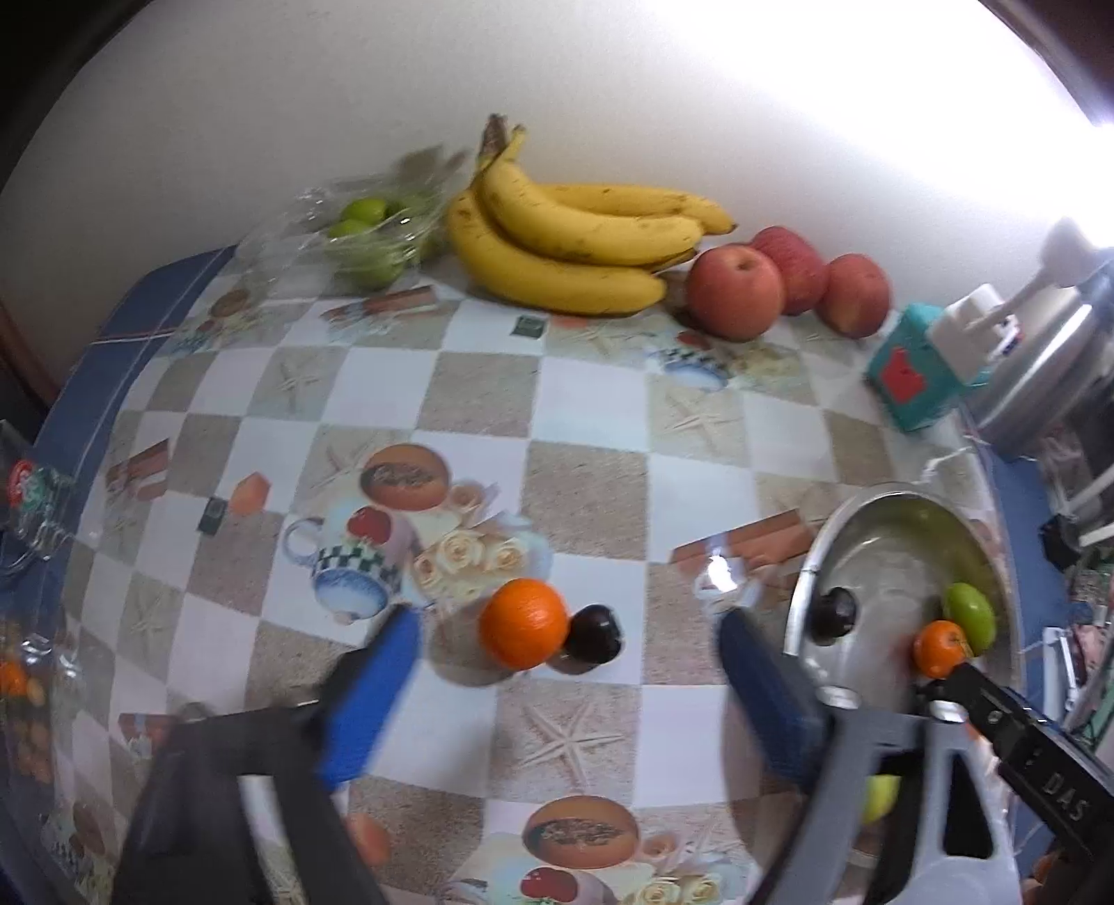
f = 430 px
**Question:** Planning a pinch grasp on the orange at pixel (523, 620): how wide is it?
**Answer:** 3.7 cm

**Question:** How distant is the dark cherry at pixel (593, 639) from the steel bowl at pixel (895, 545)?
**Answer:** 21.6 cm

**Question:** How far away from the viewer does the steel bowl sit?
**Answer:** 22.2 cm

